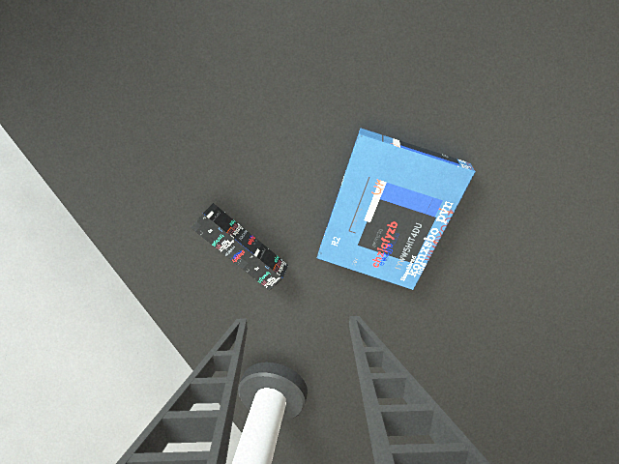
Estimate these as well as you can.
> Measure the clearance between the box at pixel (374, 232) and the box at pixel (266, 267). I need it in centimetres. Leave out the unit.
4.3
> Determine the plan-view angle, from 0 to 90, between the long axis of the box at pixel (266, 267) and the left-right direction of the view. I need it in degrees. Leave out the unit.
41
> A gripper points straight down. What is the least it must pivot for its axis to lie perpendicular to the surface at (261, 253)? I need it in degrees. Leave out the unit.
89
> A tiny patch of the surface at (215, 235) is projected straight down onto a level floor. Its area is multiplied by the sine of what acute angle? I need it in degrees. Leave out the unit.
90
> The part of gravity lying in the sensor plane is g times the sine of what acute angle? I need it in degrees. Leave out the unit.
30
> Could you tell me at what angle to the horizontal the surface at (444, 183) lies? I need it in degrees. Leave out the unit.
0
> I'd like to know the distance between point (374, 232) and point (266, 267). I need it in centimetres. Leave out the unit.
11.5
